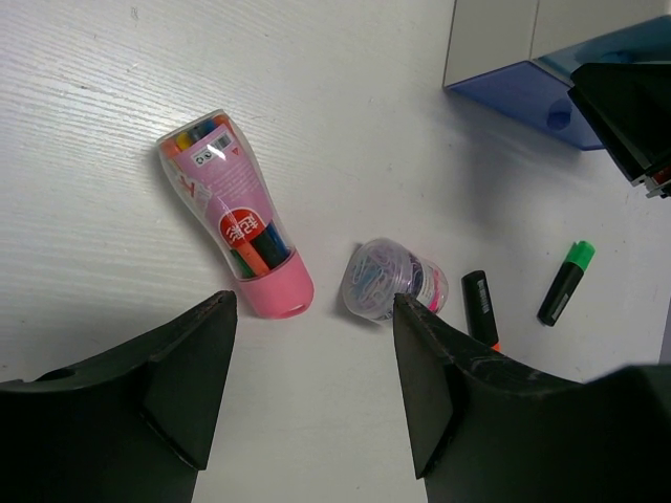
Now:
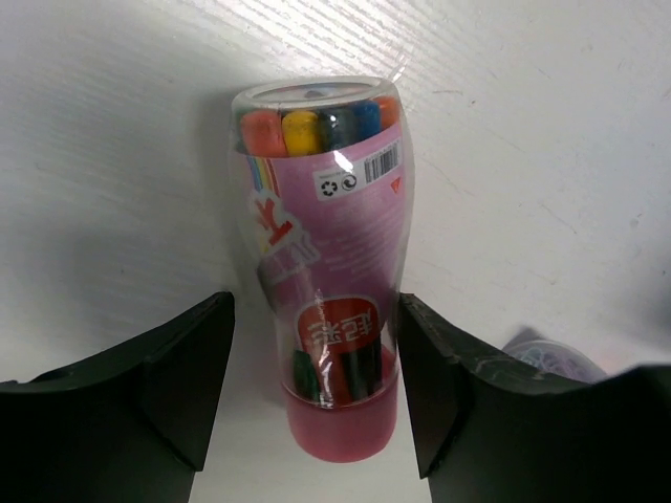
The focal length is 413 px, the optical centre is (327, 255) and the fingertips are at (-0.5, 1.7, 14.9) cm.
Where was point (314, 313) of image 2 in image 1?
[225, 222]
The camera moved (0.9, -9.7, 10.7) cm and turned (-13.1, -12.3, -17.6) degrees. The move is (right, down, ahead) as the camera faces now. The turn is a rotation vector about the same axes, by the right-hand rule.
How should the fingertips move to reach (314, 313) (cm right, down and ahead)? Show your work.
Same point in image 1: (225, 222)
Lens distortion: small
Corrected for the turn = (225, 222) rotated by (13.1, 12.3, 17.6) degrees = (342, 110)
Shift in y = 110 - 313 = -203 px
Pixels from centre = 110 - 255 = -145 px
Depth = (focal length * move down - pixels from centre * move ahead) / shift = (413 * (-9.7) - (-145) * 10.7) / (-203) = (-4006.1 - (-1551.5)) / (-203) = -2454.6 / (-203) = 12.1 cm
Right of the camera = (x - centre x) * depth / focal length = (314 - 327) * 12.1 / 413 = -0.4 cm
Down from the camera = (y - centre y) * depth / focal length = (313 - 255) * 12.1 / 413 = 1.7 cm
From the fingertips = (right, down, depth) - fingertips = (-0.4, 1.7, 12.1) - (-0.5, 1.7, 14.9) = (0.1, 0.0, -2.8) cm
If I closed now, would that point be between the fingertips? no
